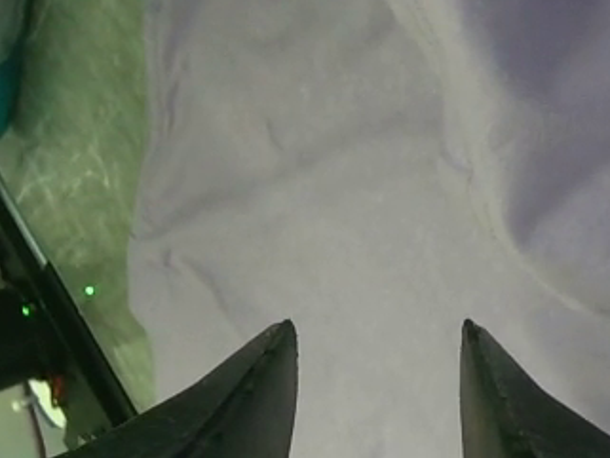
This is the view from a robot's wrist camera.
The 3D distance between pixel (375, 286) and pixel (386, 282) comes to 0.6 cm.
Pixel (65, 158) lies at roughly 42.7 cm from the camera.
From the camera's viewpoint, the farther of pixel (50, 327) and pixel (375, 286) is pixel (50, 327).
